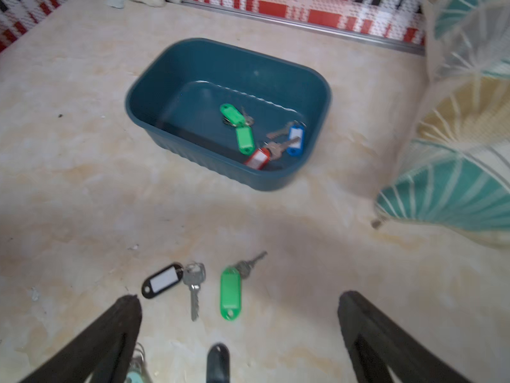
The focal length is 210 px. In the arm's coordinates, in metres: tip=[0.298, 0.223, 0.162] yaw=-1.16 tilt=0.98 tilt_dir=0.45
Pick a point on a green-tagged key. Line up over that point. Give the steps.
Green-tagged key: at (230, 277)
Going straight down, the gripper lands at: (246, 315)
Gap right in the image ≈ -0.018 m
Gap up in the image ≈ 0.035 m
Image right, in the arm's axes = (cos(yaw), sin(yaw)) = (cos(-1.16), sin(-1.16)) = (0.399, -0.917)
Image up, in the arm's axes = (-sin(yaw), cos(yaw)) = (0.917, 0.399)
Move = gap right · image right + gap up · image up = -0.018 · (0.399, -0.917) + 0.035 · (0.917, 0.399) = (0.025, 0.030) m
Target = tip + move = (0.298, 0.223) + (0.025, 0.030) = (0.323, 0.253) m
Length of the move = √(0.025² + 0.030²) = 0.039 m
Lined up before moving (within 0.02 m)? 0.039 ≥ 0.02, so no
